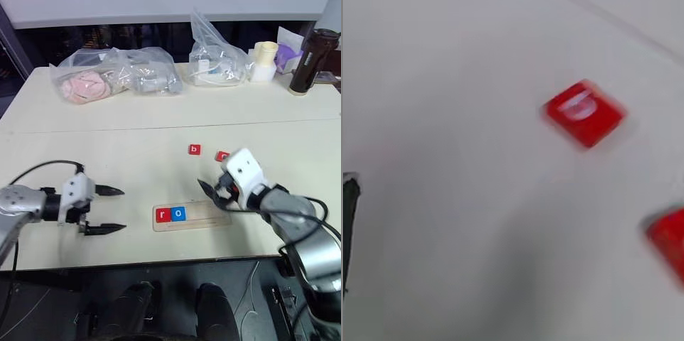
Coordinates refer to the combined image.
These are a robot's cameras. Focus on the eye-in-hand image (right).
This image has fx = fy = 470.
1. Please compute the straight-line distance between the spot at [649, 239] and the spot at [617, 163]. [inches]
Roughly 1.7 in.
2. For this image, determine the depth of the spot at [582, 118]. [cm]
Approximately 24.1 cm.
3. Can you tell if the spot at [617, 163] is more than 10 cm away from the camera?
Yep.
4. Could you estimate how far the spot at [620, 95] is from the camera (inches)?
Maybe 10.7 in.
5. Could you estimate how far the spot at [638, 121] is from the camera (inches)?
About 10.3 in.
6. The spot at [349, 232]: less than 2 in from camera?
Nope.
